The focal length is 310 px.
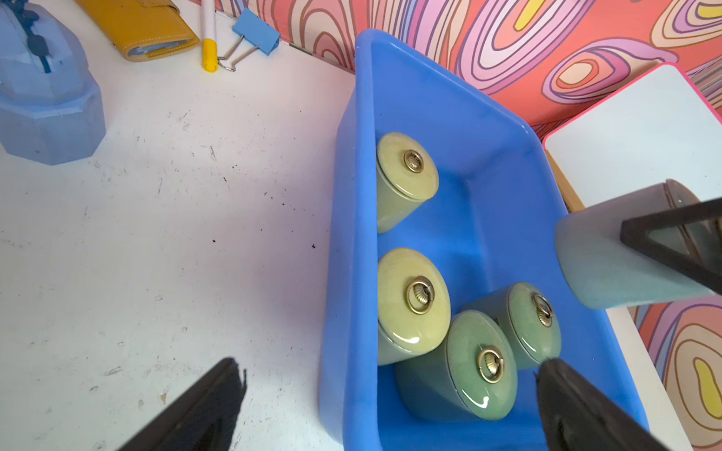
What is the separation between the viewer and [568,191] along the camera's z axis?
0.61m

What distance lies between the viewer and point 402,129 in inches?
17.22

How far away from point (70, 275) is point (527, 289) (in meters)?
0.40

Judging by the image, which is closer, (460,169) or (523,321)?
(523,321)

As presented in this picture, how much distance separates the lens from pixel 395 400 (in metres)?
0.31

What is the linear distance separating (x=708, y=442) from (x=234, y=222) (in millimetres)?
894

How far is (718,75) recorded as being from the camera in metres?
0.56

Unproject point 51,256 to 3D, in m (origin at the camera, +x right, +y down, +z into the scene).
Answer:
(-0.210, 0.019, 0.237)

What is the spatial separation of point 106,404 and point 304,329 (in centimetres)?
13.4

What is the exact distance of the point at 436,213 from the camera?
0.45 metres

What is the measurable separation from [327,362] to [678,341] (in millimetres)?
761

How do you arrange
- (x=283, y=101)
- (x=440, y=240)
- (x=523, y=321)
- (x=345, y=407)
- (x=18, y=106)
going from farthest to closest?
(x=440, y=240), (x=283, y=101), (x=523, y=321), (x=18, y=106), (x=345, y=407)

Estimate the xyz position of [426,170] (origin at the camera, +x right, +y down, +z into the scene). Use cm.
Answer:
(7.1, -5.6, 32.6)

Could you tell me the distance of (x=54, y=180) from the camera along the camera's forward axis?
0.835 feet

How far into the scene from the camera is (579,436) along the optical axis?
0.07 meters

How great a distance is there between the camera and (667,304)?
24.27 inches

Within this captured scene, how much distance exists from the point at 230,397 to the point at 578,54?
72.4 centimetres

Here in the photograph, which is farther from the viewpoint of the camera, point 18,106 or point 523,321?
point 523,321

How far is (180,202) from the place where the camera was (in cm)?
29.1

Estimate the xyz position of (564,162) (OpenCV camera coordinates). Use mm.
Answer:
(434, -126, 617)

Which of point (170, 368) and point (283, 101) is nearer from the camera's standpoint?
point (170, 368)

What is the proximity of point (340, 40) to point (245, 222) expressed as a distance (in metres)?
0.33

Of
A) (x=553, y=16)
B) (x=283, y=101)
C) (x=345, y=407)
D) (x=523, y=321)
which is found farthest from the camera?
(x=553, y=16)
